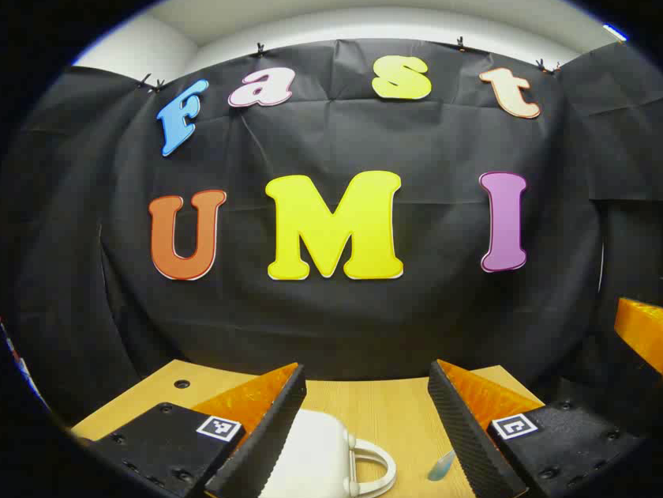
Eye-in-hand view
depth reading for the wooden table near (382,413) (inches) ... 17.2
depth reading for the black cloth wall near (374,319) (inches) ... 22.7
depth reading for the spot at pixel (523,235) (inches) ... 20.7
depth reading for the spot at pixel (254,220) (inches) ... 24.4
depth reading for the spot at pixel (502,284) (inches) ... 21.2
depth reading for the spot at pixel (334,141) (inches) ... 23.1
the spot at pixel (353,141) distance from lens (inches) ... 22.8
